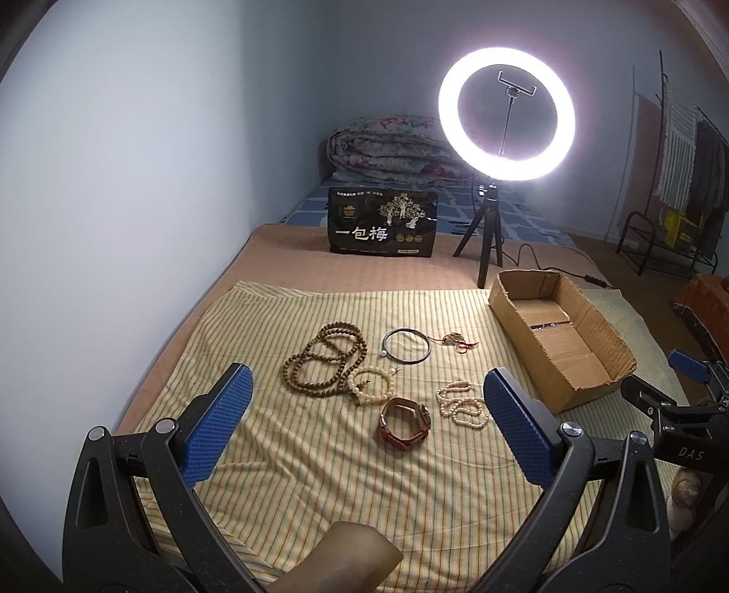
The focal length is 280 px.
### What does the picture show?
A gripper reaches over a striped cloth laid with beads, bracelets and a watch, with an open box, a black package and a lit ring light nearby.

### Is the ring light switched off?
No, it is glowing brightly.

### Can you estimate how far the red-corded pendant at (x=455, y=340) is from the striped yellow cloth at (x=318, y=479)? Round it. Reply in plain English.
Straight line: 27cm.

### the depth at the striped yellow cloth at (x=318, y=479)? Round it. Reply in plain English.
Its depth is about 24cm.

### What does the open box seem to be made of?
It seems to be made of cardboard.

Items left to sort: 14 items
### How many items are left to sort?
There are 14 items left to sort.

